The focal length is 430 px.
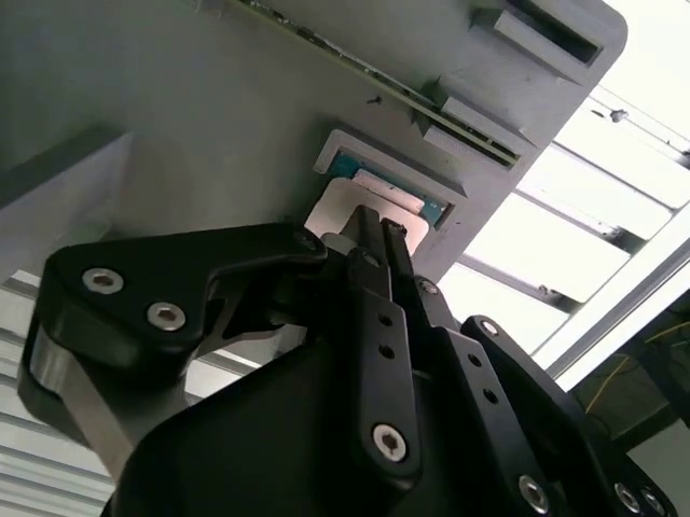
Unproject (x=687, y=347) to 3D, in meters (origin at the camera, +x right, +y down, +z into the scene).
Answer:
(1.032, 0.276, 1.266)

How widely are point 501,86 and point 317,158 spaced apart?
70 millimetres

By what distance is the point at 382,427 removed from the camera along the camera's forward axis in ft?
0.217

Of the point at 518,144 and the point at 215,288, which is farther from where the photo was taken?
the point at 518,144

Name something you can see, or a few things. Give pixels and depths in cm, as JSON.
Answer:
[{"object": "cpu", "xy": [336, 208], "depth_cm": 16.1}]

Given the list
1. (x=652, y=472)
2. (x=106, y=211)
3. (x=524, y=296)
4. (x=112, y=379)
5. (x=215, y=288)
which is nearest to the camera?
(x=112, y=379)

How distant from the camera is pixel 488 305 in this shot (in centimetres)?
21.0

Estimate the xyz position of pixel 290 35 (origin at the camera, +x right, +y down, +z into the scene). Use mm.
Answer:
(-16, -68, 131)

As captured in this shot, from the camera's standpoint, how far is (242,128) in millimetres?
162

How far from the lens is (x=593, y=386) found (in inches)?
54.81

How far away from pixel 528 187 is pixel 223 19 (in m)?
0.133

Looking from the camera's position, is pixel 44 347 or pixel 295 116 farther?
pixel 295 116

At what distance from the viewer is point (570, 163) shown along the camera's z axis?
171 mm

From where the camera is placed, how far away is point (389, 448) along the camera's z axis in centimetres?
6.3

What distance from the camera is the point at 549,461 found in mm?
93

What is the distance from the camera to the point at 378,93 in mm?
153

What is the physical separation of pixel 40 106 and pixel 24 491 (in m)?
0.315
